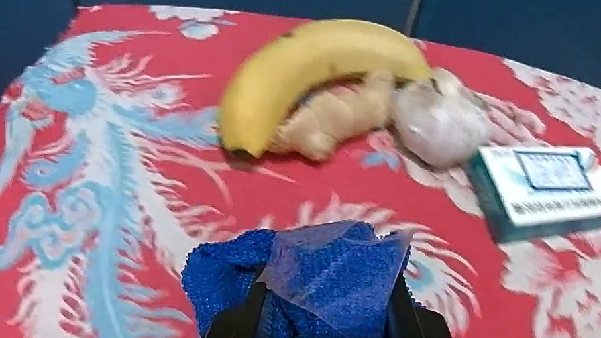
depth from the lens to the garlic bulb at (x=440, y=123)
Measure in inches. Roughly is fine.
8 inches

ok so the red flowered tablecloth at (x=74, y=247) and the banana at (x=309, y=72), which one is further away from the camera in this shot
The banana

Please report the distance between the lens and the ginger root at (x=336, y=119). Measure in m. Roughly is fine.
0.21 metres

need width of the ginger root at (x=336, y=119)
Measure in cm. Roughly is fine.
3 centimetres

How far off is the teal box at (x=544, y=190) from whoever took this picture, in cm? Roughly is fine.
20 centimetres

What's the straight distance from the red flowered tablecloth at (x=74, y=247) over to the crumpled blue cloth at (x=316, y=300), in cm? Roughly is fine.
14 centimetres

